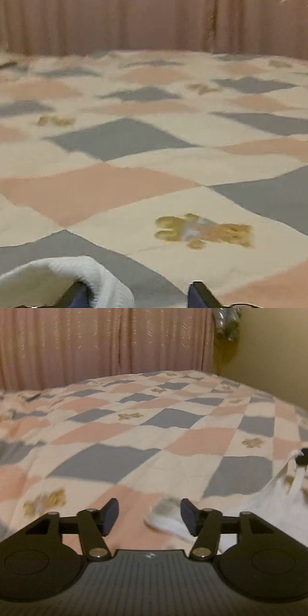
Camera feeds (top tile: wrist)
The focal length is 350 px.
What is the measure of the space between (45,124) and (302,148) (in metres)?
0.393

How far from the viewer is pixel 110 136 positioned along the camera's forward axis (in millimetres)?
500

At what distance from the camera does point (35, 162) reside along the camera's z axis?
430 mm

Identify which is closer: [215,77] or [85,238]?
[85,238]

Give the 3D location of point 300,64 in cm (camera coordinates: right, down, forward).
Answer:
(46.8, -30.1, 105.3)

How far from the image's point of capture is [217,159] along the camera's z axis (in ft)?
1.370

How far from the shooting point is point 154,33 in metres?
1.697

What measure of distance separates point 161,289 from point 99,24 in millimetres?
1677

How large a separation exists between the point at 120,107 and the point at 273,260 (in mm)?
435

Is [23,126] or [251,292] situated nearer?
[251,292]

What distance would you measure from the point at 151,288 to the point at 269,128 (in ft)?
1.328

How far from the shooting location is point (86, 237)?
0.944ft

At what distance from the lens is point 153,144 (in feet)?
1.553

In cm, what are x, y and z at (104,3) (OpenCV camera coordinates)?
(-23.7, -76.6, 165.7)

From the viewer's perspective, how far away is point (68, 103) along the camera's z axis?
66.6 centimetres

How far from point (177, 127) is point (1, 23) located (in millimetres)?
1621

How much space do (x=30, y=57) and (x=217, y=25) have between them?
0.896 meters

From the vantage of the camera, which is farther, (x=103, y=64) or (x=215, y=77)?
(x=103, y=64)

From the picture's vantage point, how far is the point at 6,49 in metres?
1.792

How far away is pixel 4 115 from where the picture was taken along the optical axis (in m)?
0.603

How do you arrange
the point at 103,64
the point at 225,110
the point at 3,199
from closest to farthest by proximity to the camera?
the point at 3,199 < the point at 225,110 < the point at 103,64

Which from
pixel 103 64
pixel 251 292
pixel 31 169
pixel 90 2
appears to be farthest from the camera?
pixel 90 2

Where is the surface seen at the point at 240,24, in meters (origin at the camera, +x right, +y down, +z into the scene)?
(0.418, -0.639, 1.617)
